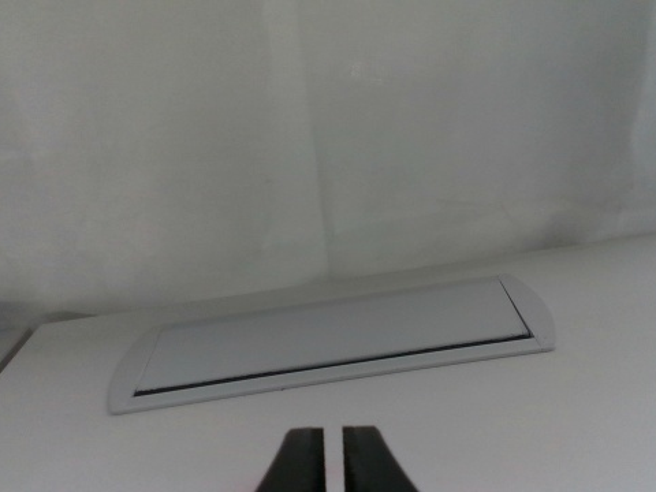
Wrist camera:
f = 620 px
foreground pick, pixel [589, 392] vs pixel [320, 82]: pixel [589, 392]
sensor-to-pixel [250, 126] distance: 52.6 centimeters
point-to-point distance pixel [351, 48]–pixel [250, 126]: 10.6 centimeters
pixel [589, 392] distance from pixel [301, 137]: 30.3 centimeters
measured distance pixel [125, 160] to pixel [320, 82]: 18.2 centimeters
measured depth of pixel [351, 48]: 49.8 centimeters
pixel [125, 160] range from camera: 54.2 centimeters
